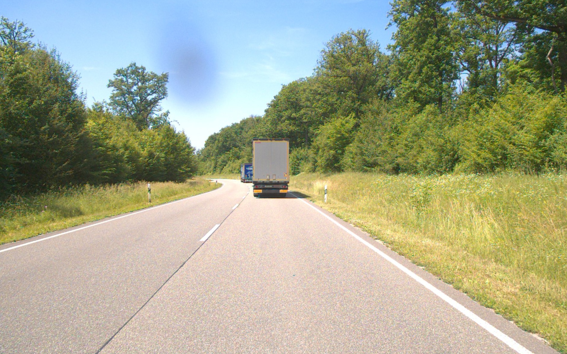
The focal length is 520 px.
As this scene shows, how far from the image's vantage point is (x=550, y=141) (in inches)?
689

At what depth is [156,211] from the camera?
2230 cm

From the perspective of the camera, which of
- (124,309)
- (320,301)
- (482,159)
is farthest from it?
(482,159)

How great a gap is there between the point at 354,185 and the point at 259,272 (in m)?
34.2

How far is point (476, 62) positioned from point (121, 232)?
246 feet

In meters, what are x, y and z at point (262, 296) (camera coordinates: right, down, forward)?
(-0.27, 1.48, 6.75)

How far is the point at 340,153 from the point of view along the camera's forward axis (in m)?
65.1

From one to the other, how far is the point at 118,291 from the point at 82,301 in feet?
2.10

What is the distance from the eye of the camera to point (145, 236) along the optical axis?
42.6ft

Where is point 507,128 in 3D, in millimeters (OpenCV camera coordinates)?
(9236, -1910, 21271)

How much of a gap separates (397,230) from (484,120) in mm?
11642

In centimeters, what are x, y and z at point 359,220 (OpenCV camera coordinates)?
(258, 141, 1745)

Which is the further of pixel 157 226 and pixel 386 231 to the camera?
pixel 157 226

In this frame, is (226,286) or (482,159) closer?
(226,286)

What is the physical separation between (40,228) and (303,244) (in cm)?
817

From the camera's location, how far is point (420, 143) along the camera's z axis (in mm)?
33506

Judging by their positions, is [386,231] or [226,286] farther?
[386,231]

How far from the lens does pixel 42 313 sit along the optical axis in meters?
5.71

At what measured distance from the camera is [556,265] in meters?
8.56

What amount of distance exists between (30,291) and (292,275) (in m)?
3.67

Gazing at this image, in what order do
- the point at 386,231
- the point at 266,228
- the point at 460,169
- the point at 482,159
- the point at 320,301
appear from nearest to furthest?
1. the point at 320,301
2. the point at 386,231
3. the point at 266,228
4. the point at 482,159
5. the point at 460,169

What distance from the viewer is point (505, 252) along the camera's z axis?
33.7 feet

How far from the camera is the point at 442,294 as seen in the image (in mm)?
6879
